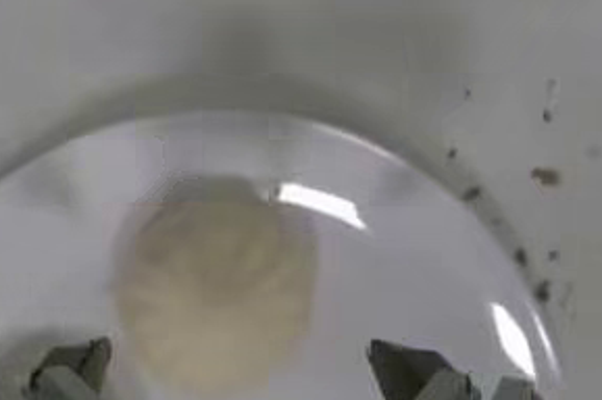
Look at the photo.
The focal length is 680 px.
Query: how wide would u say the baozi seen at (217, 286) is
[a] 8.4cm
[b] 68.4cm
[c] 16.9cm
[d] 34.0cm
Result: a
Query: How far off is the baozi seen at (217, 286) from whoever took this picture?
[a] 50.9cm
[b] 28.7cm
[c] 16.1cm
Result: b
